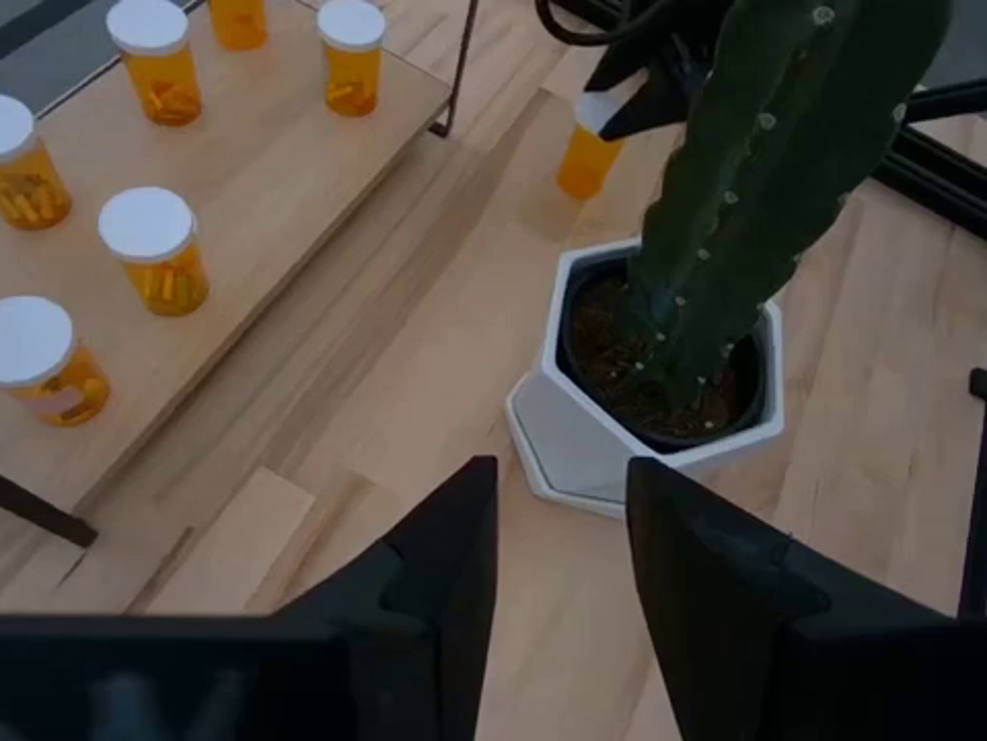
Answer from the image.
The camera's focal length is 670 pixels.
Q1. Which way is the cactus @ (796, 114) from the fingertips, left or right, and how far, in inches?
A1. 3.1 inches right, roughly.

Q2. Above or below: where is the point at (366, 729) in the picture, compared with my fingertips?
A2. In the picture, the point at (366, 729) is below the fingertips.

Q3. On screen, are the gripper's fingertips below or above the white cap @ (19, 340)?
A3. The gripper's fingertips appear below the white cap @ (19, 340) in the frame.

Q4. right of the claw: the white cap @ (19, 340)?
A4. no

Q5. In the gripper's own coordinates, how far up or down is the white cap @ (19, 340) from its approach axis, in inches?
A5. It's 1.3 inches down in the gripper's frame.

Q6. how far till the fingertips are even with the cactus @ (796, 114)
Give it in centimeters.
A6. The cactus @ (796, 114) is 12.3 centimeters ahead.

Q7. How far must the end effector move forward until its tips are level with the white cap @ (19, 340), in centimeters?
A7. Around 19.3 centimeters forward.

